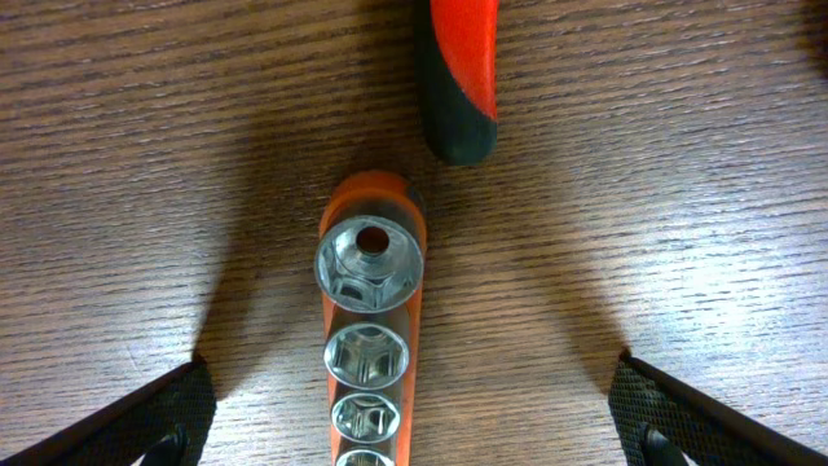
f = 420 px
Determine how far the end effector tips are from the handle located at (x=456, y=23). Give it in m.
0.073 metres, roughly.

